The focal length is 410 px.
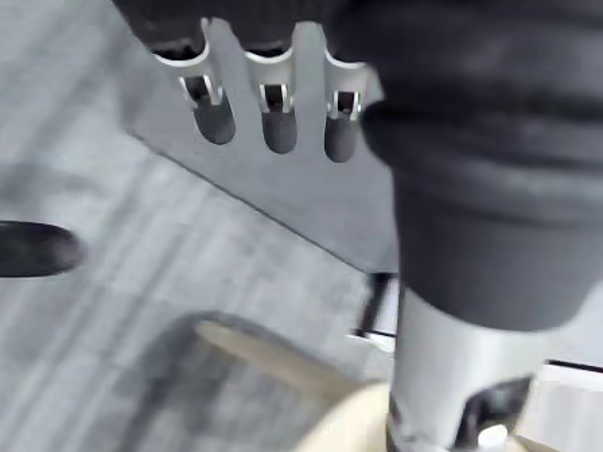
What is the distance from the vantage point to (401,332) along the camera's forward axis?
0.081 meters

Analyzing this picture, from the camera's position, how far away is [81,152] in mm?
599

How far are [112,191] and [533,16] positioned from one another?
25.33 inches

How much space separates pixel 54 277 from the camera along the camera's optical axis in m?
0.571

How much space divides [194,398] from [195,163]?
0.362 m

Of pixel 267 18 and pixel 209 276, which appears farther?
pixel 209 276

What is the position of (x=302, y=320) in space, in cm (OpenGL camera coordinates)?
(0.3, -17.4, -75.5)

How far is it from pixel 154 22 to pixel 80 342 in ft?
1.949

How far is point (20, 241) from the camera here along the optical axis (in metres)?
0.527

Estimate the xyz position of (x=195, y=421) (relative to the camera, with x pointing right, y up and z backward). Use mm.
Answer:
(-161, -302, -647)

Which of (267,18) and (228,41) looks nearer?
(267,18)

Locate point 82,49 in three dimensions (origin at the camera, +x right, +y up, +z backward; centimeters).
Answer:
(-30.5, 24.9, -61.0)

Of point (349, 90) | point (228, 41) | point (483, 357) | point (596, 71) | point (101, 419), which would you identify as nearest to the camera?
point (596, 71)

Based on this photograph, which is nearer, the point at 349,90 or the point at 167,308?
the point at 349,90

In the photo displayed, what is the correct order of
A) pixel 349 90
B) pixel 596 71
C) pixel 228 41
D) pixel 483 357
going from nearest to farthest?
pixel 596 71 < pixel 483 357 < pixel 349 90 < pixel 228 41

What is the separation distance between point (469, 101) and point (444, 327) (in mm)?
39

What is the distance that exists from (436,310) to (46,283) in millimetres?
613

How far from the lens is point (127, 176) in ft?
2.052

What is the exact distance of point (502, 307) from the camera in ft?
0.207

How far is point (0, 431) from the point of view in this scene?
52.8 cm

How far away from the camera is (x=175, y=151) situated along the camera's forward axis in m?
0.619

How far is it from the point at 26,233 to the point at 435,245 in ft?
1.921

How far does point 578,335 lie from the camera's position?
475 mm
